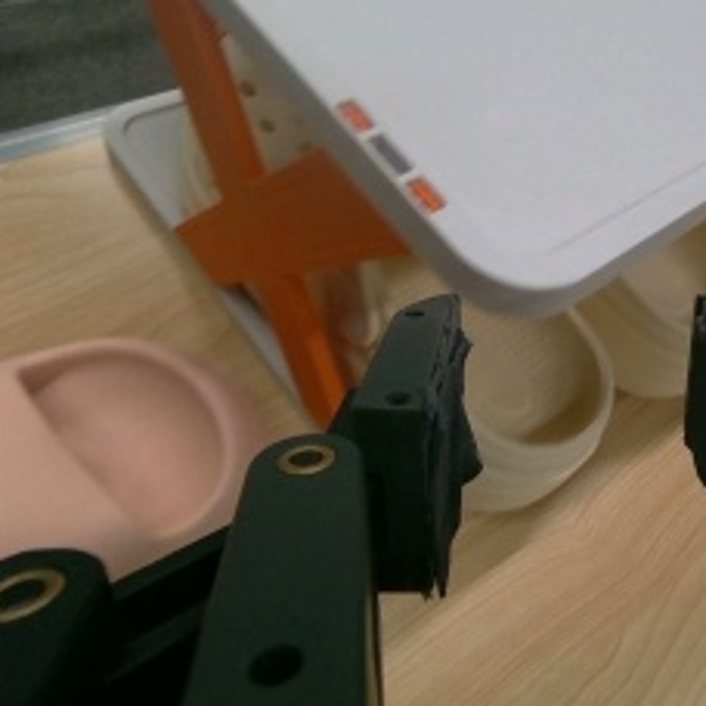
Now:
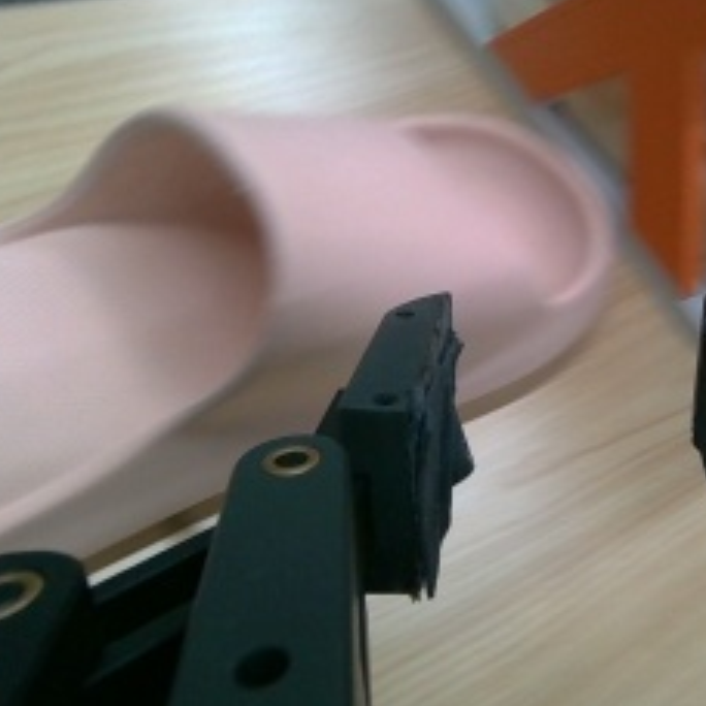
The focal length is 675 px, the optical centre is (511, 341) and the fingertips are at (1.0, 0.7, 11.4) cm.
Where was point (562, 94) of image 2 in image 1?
[231, 284]
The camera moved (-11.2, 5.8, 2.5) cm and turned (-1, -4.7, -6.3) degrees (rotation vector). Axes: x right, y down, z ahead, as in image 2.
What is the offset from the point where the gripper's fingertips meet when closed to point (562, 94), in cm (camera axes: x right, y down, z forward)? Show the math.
In image 1: (231, 284)
Lens distortion: small
Corrected for the turn = (231, 284) rotated by (1, 4.7, 6.3) degrees = (302, 247)
Parallax in x = 302 - 562 = -260 px
Pixels from centre = 302 - 511 = -209 px
Depth = (focal length × move right - pixels from centre × move ahead) / parallax = (675 × (-11.2) - (-209) × 2.5) / (-260) = (-7560 - (-522.5)) / (-260) = -7037.5 / (-260) = 27.1 cm
Right of the camera = (x - centre x) × depth / focal length = (562 - 511) × 27.1 / 675 = 2.0 cm
Down from the camera = (y - centre y) × depth / focal length = (94 - 341) × 27.1 / 675 = -9.9 cm
From the fingertips = (right, down, depth) - fingertips = (2.0, -9.9, 27.1) - (1.0, 0.7, 11.4) = (1.0, -10.6, 15.7) cm
Between the fingers? no
